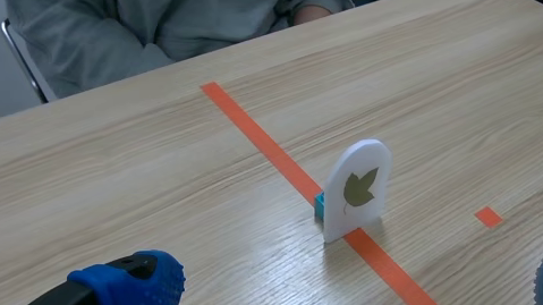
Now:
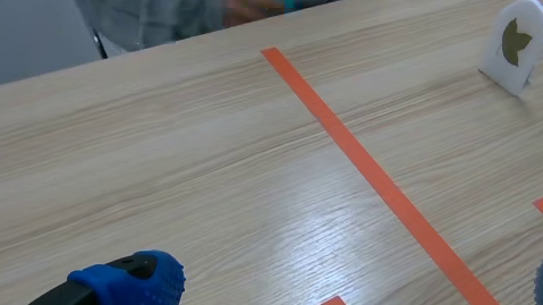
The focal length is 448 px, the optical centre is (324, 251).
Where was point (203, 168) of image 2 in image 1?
[147, 209]
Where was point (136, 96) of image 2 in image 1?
[74, 141]
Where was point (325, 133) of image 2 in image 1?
[269, 163]
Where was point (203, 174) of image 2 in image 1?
[148, 214]
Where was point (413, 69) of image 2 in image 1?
[350, 94]
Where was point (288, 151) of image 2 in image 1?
[232, 184]
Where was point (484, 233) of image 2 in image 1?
[430, 248]
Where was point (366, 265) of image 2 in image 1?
[318, 292]
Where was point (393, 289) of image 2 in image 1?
out of view
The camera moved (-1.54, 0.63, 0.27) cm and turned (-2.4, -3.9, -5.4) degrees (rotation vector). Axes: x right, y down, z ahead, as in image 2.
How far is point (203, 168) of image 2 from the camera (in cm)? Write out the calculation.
In image 1: (147, 209)
Lens distortion: small
With the camera's turn undone = (147, 209) rotated by (2.4, 3.9, 5.4) degrees = (186, 176)
Parallax in x = 186 - 203 = -17 px
Pixels from centre = 186 - 324 = -138 px
Depth = (focal length · move right - pixels from centre · move ahead) / parallax = (448 · (-1.54) - (-138) · 0.27) / (-17) = (-689.92 - (-37.26)) / (-17) = -652.66 / (-17) = 38.4 cm
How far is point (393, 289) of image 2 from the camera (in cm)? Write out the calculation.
In image 1: out of view, so can't triangulate
Depth by eye ≈ 32.4 cm
